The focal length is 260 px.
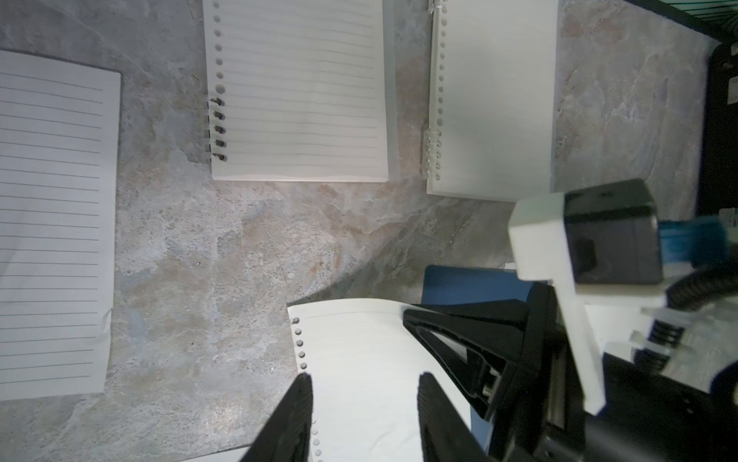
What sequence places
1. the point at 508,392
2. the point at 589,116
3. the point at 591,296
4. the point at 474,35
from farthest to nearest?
the point at 589,116
the point at 474,35
the point at 508,392
the point at 591,296

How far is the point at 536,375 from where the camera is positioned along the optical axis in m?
0.138

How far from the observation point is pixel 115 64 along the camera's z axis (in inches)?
7.34

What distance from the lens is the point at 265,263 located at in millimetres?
217

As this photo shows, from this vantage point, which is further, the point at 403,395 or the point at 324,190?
the point at 403,395

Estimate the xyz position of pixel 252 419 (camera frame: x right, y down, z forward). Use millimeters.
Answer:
(-95, 146, 219)

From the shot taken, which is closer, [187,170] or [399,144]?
[187,170]

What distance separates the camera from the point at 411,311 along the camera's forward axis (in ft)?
0.678

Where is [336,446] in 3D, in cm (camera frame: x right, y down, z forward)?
(-2.5, 18.3, 23.8)

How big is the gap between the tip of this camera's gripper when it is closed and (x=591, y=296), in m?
0.096

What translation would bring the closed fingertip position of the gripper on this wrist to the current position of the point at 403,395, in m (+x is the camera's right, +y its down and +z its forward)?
(0.038, 0.095, 0.154)

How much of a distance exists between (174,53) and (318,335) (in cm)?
23.7

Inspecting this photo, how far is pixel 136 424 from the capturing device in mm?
199

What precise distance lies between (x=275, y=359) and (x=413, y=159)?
20.7cm

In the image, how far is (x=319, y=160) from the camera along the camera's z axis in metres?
0.219

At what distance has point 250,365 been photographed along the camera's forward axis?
0.712 ft

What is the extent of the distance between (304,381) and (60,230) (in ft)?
0.726

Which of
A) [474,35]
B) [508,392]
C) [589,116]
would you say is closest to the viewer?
[508,392]

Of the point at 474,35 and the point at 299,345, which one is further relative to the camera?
the point at 474,35

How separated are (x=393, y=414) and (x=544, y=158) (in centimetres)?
29.4

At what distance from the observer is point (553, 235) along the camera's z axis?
10.4cm

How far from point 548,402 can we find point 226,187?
244mm

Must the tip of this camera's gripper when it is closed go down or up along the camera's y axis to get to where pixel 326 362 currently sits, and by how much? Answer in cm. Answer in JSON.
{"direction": "down", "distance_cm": 5.7}

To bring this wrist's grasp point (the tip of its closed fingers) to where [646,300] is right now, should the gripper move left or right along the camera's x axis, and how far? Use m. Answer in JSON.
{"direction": "right", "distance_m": 0.103}

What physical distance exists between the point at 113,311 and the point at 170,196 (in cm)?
8.9

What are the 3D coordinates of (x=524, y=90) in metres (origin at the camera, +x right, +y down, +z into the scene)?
(0.170, -0.143, 0.273)

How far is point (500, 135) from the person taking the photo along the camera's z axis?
266mm
